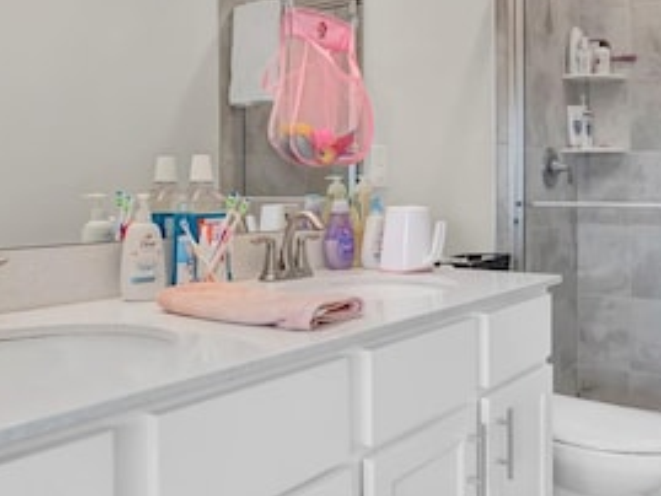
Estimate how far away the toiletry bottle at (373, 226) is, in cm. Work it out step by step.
Edge pixels: (377, 194), (369, 268)
Physical size: about 19.1 cm
Size in the image = sqrt((377 - 369)^2 + (268 - 194)^2) = 74 px
Focal length: about 740 px
Distance from the camera = focal length * physical size / size in the image = 740 * 19.1 / 74 = 191.0 cm
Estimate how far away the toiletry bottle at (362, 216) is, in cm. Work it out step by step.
Edge pixels: (365, 177), (354, 265)
Physical size: about 23.5 cm
Size in the image = sqrt((365 - 354)^2 + (265 - 177)^2) = 89 px
Distance from the camera = focal length * physical size / size in the image = 740 * 23.5 / 89 = 195.4 cm
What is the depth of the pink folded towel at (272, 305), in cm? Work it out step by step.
Edge pixels: (158, 294), (360, 315)
Physical size: about 31.3 cm
Size in the image = sqrt((360 - 158)^2 + (315 - 294)^2) = 203 px
Distance from the camera = focal length * physical size / size in the image = 740 * 31.3 / 203 = 114.1 cm
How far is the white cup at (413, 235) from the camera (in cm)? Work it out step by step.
Edge pixels: (412, 205), (412, 272)
Physical size: about 16.3 cm
Size in the image = 272 - 205 = 67 px
Distance from the camera = focal length * physical size / size in the image = 740 * 16.3 / 67 = 180.0 cm
